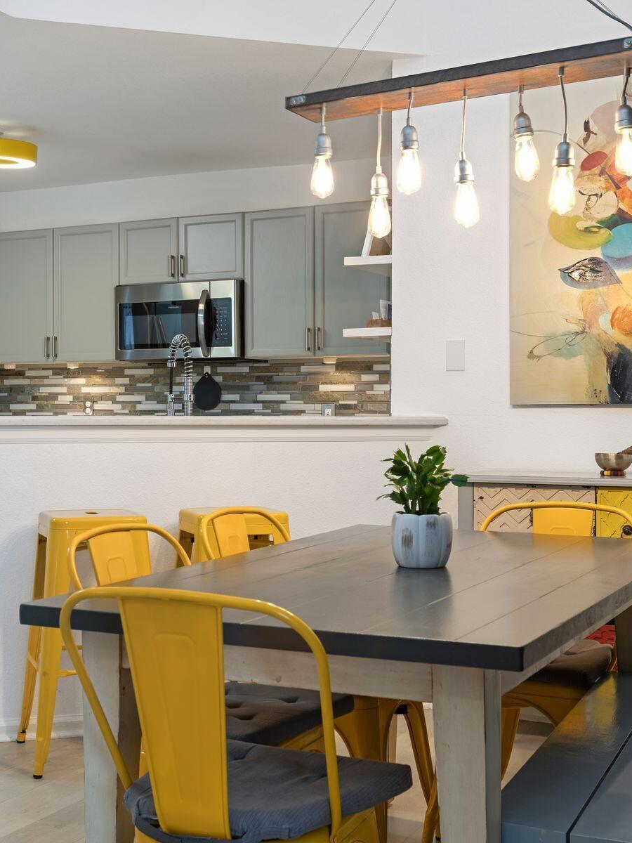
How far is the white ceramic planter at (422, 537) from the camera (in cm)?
229.9
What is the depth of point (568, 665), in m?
2.578
